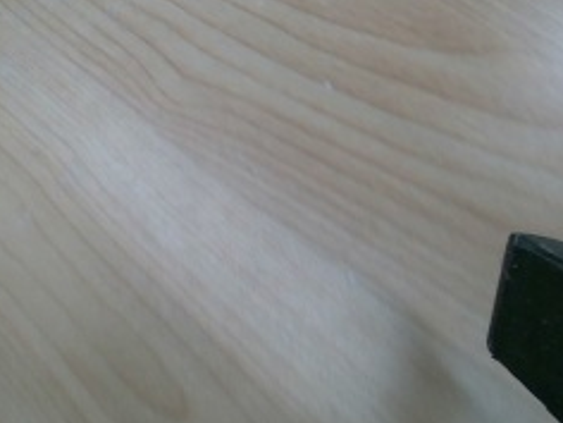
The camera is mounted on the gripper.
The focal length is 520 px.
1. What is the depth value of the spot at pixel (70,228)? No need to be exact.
Relative to the camera, the spot at pixel (70,228) sits at a depth of 5 in.
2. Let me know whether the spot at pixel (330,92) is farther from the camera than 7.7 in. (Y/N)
N
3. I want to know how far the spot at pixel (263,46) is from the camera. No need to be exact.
Seen from the camera, the spot at pixel (263,46) lies at a depth of 6 in.
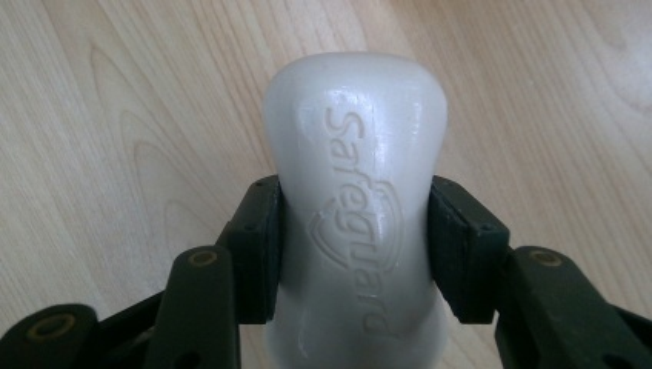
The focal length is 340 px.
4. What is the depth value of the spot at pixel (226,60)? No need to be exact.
Relative to the camera, the spot at pixel (226,60) sits at a depth of 6 in.
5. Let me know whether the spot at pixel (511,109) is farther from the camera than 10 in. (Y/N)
N
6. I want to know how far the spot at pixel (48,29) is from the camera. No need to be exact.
Seen from the camera, the spot at pixel (48,29) lies at a depth of 6 in.
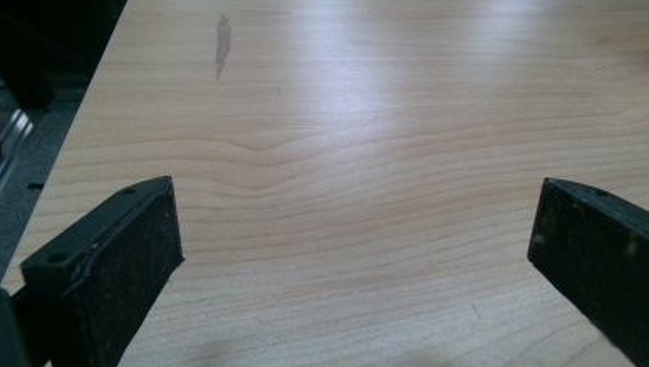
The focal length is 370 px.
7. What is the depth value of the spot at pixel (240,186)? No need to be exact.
Relative to the camera, the spot at pixel (240,186) sits at a depth of 7 in.
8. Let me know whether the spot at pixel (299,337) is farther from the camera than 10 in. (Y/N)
N
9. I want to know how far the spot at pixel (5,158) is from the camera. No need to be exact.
Seen from the camera, the spot at pixel (5,158) lies at a depth of 39 in.
